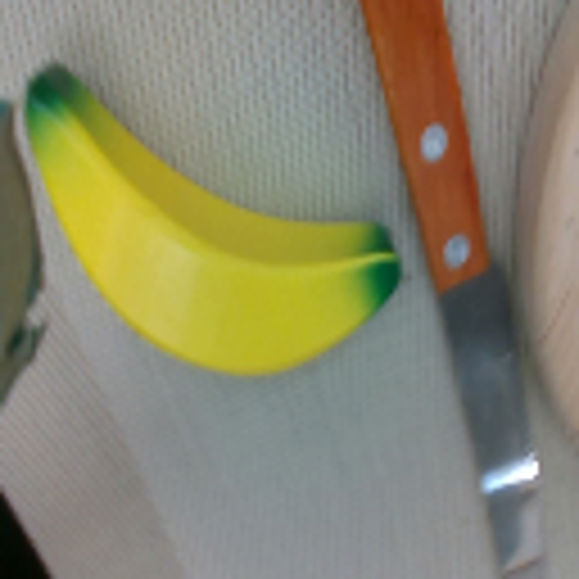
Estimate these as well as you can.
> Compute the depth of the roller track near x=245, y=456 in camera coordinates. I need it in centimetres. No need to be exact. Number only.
Not visible.
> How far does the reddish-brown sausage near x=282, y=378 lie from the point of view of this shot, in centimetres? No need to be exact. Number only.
Not in the image.
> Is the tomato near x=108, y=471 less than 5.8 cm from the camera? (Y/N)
No tomato visible.
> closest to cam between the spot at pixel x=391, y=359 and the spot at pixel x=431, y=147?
spot at pixel x=431, y=147
